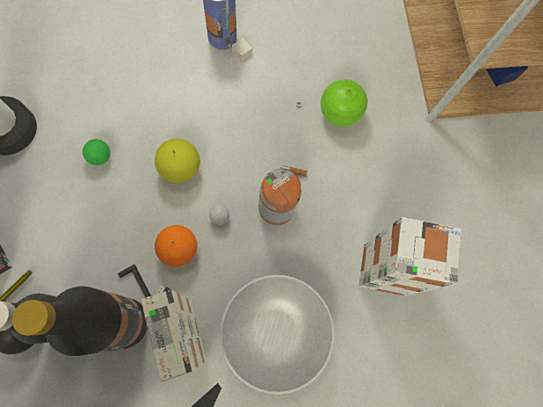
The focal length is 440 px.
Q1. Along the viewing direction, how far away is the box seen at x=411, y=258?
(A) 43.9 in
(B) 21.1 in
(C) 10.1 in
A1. (B) 21.1 in

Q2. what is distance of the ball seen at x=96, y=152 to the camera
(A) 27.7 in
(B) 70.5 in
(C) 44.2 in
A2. (A) 27.7 in

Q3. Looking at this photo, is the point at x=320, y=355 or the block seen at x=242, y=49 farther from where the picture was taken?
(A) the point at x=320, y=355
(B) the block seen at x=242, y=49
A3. (B) the block seen at x=242, y=49

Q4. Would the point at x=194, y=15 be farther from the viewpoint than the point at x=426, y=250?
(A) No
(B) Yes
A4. (B) Yes

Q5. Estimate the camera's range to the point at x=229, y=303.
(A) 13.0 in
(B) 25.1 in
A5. (B) 25.1 in

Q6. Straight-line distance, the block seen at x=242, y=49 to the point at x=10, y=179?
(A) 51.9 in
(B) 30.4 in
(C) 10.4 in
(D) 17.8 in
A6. (D) 17.8 in

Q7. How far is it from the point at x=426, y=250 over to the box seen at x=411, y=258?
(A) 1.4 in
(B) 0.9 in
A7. (B) 0.9 in

